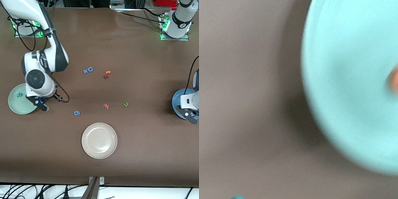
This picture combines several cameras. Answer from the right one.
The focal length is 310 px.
Q: distance camera the spot at (370, 114)
A: Looks like 26.7 centimeters.
Q: How far is the spot at (344, 13) from me, looking through this camera?
A: It's roughly 24.7 centimeters from the lens.
Q: Find the real distance, not the image one, between the spot at (325, 36) and the spot at (327, 94).
A: Approximately 4.4 centimeters.
Q: I want to know how far the spot at (325, 36) is from the camera.
A: That's 24.2 centimeters.
